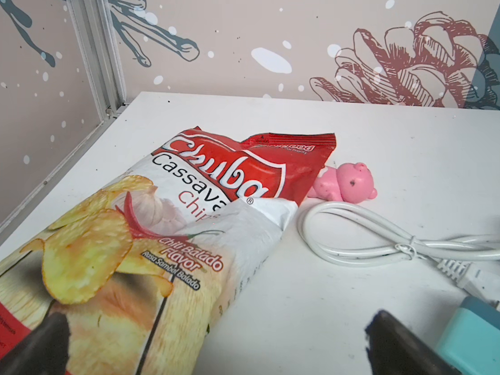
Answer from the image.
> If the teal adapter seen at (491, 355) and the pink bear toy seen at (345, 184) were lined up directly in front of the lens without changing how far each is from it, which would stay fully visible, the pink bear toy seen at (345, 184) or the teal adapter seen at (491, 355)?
the teal adapter
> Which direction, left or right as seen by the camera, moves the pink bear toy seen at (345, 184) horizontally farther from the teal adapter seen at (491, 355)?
left
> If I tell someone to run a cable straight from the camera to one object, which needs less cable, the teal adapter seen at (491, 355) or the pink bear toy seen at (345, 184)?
the teal adapter
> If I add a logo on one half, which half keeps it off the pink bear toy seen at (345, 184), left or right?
left
